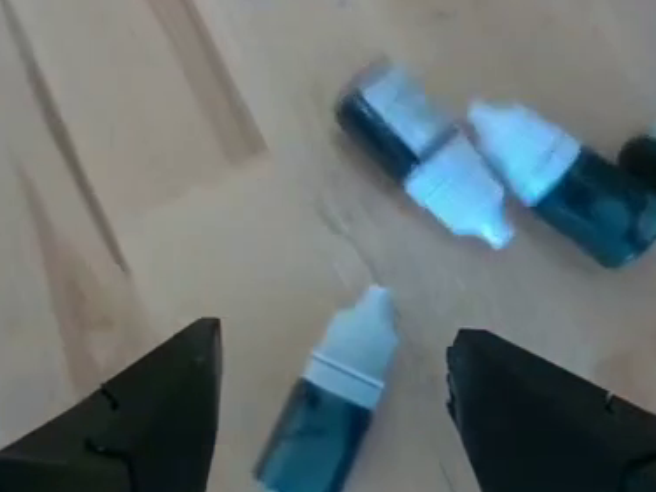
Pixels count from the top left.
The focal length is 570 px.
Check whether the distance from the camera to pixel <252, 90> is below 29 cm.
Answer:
Yes.
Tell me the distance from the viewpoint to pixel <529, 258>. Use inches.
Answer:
About 5.6 in from the camera.
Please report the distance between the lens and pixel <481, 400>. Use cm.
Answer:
Around 9.4 cm.
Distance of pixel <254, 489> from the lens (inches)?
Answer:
5.2 in from the camera.
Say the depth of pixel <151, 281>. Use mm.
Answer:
That's 140 mm.
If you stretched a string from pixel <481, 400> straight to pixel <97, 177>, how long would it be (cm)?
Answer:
I get 10.7 cm.
